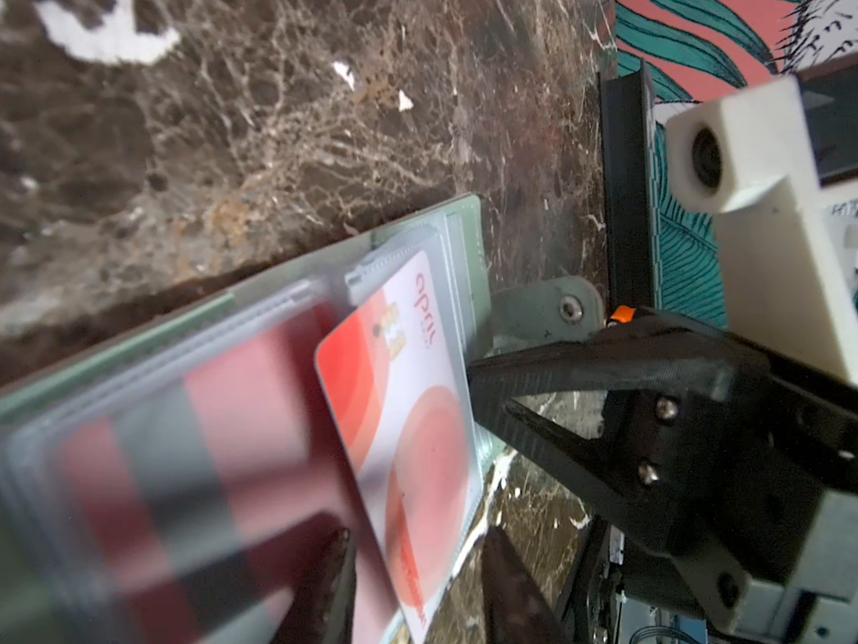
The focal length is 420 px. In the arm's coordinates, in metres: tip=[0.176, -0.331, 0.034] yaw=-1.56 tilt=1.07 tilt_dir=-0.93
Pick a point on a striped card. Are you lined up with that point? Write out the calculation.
Striped card: pixel (165, 467)
Where the gripper would land if it went straight down: (368, 539)
Offset right in the picture ≈ -0.046 m
Offset up in the picture ≈ 0.025 m
Picture right, in the arm's axes = (cos(yaw), sin(yaw)) = (cos(-1.56), sin(-1.56)) = (0.011, -1.000)
Picture up, in the arm's axes = (-sin(yaw), cos(yaw)) = (1.000, 0.011)
Move = offset right * picture right + offset up * picture up = -0.046 * (0.011, -1.000) + 0.025 * (1.000, 0.011) = (0.024, 0.046) m
New position = tip + move = (0.176, -0.331) + (0.024, 0.046) = (0.200, -0.285) m
Distance to move = sqrt(0.024^2 + 0.046^2) = 0.052 m
Lined up (within 0.02 m)? 0.052 >= 0.02, so no
